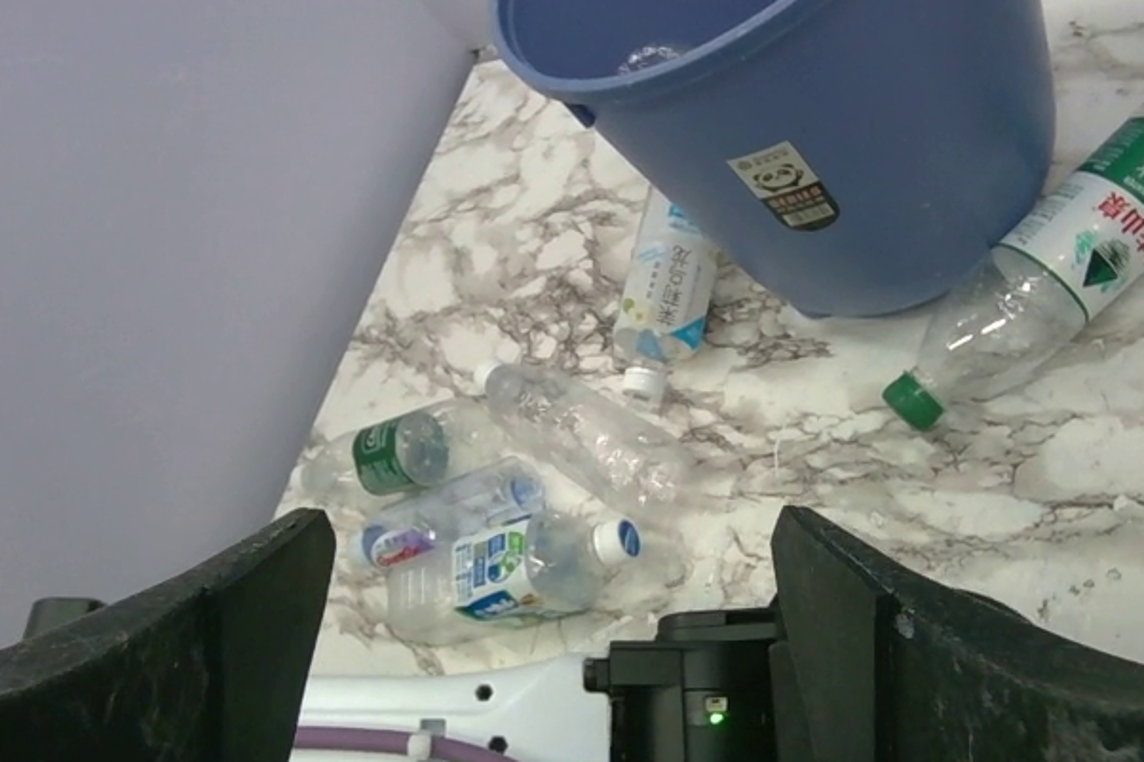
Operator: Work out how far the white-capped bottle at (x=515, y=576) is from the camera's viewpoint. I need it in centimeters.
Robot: 54.5 cm
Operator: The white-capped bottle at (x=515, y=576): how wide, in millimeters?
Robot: 68 mm
